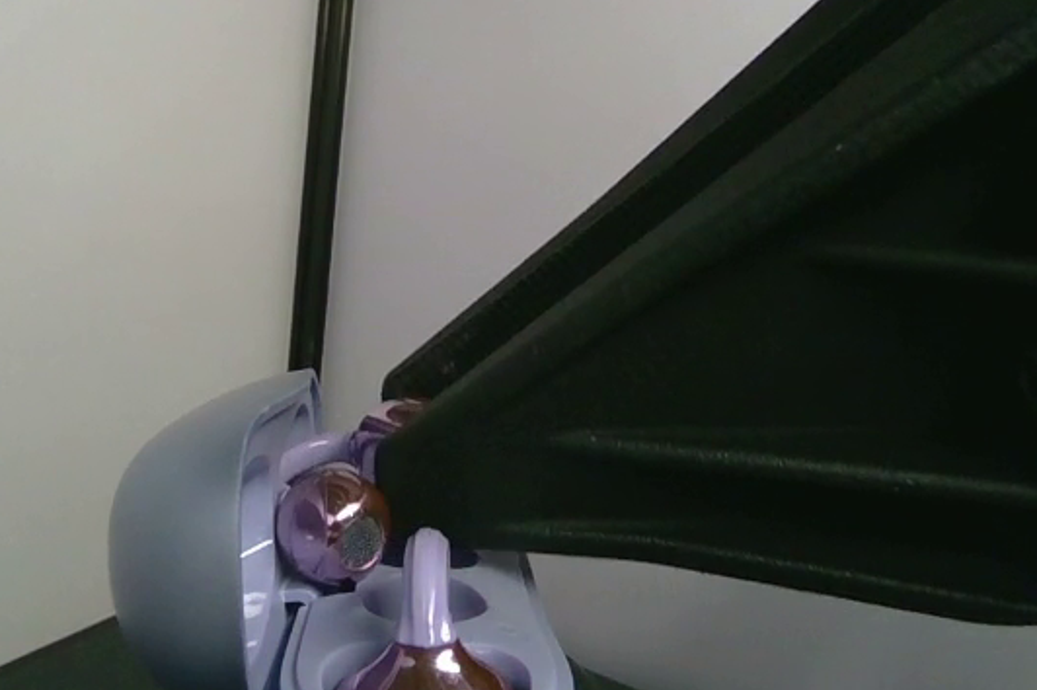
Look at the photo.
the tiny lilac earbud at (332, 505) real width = 0.014 metres.
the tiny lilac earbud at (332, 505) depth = 0.101 metres.
